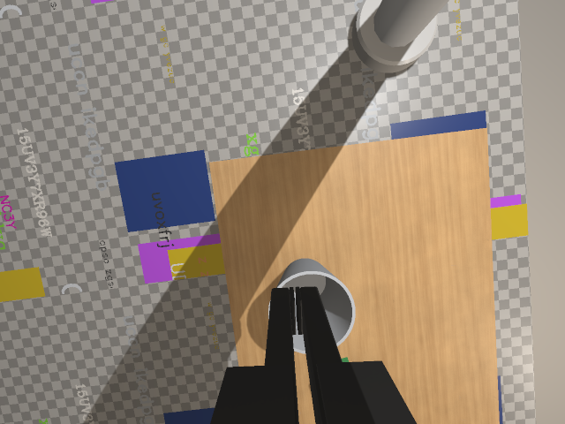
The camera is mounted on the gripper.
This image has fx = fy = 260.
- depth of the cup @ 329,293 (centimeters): 31
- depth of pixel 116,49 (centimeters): 31
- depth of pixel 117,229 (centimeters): 33
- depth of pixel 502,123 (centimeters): 31
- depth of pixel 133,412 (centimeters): 36
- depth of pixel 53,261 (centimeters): 34
